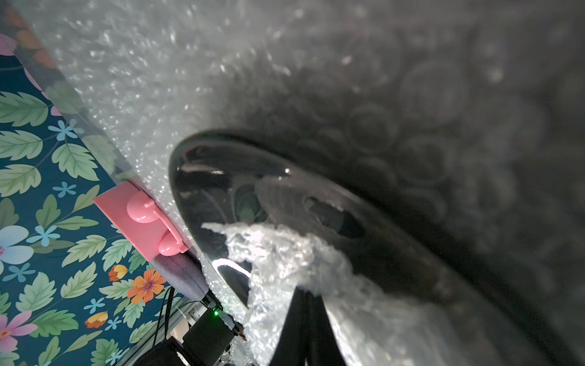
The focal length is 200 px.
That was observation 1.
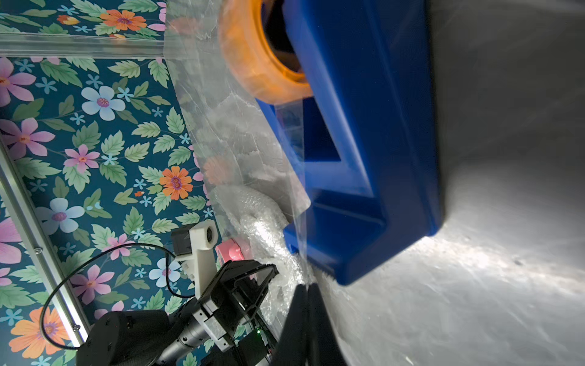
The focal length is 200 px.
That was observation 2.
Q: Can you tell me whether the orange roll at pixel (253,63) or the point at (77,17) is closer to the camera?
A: orange roll at pixel (253,63)
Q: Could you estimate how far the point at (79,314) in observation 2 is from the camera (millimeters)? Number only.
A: 563
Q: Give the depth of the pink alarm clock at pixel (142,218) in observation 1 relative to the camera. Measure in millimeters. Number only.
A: 247
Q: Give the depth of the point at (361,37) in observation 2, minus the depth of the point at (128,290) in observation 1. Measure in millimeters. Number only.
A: -467
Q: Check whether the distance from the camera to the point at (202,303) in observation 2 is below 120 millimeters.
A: no
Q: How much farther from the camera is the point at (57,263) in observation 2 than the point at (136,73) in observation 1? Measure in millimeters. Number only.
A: 458
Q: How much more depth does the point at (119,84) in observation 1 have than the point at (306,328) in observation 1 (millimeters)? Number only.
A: 30
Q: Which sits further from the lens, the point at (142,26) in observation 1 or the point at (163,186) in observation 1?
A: point at (163,186) in observation 1
